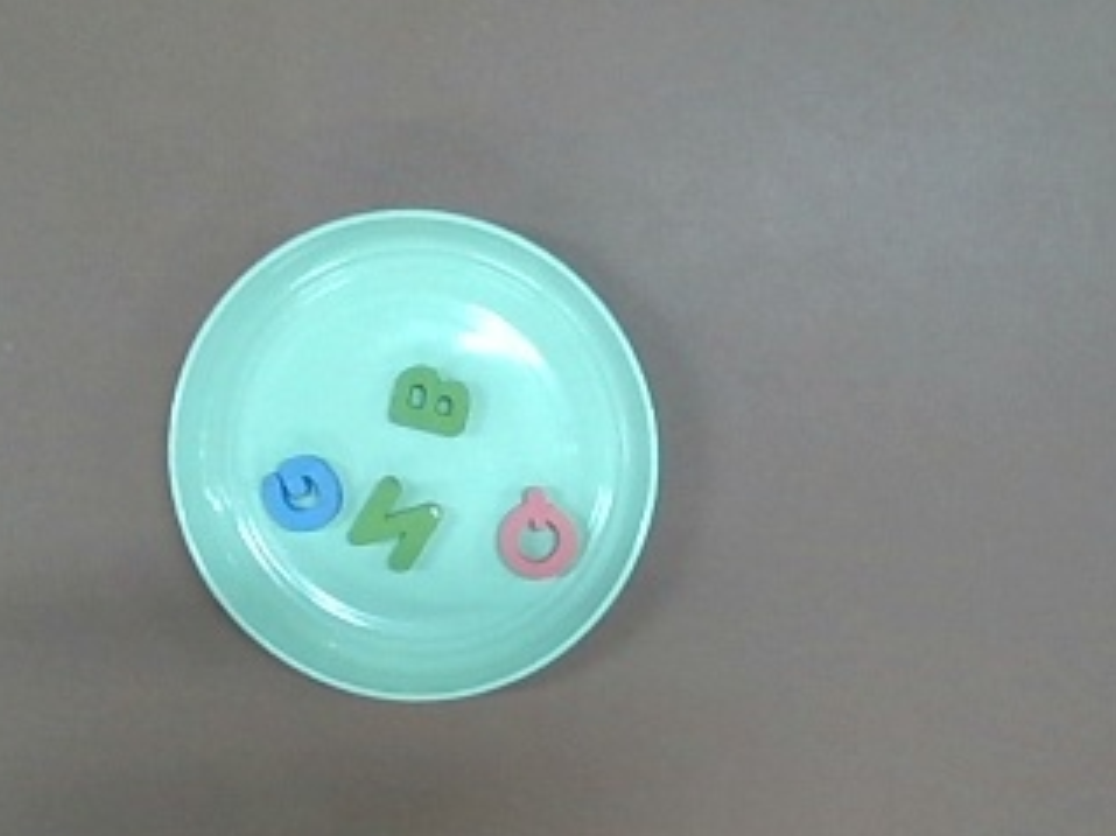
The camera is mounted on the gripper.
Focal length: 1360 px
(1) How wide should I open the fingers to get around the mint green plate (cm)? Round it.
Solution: 20cm
